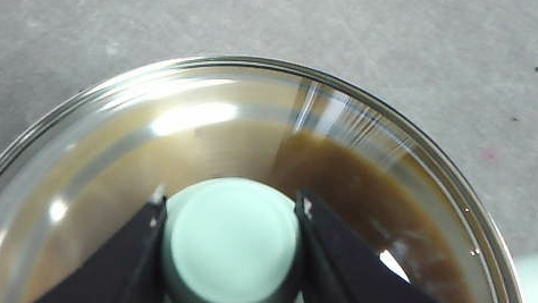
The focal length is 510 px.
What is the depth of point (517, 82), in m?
0.37
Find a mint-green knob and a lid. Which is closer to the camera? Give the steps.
Mint-green knob: at (232, 229), depth ≈ 10.5 cm
Lid: at (174, 124), depth ≈ 16.9 cm
Compare the depths: 10.5 < 16.9
Closer to the camera: mint-green knob
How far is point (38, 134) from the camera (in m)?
0.16
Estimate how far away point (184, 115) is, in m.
0.17
